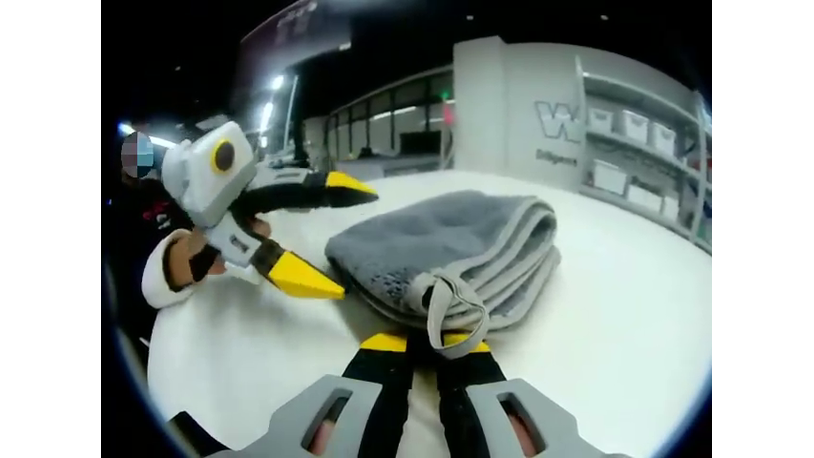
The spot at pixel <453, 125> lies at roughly 7.9ft from the camera.
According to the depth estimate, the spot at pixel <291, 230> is 1.0ft from the camera.
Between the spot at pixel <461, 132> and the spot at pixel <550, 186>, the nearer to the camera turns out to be the spot at pixel <550, 186>.
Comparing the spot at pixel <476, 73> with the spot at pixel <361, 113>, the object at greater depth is the spot at pixel <361, 113>.
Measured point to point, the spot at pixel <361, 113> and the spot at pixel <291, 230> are 17.9ft apart.
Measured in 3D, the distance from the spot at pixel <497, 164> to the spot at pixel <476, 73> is 4.2ft.
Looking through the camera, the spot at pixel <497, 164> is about 7.4ft away.
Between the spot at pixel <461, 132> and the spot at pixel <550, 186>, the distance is 4.4ft.
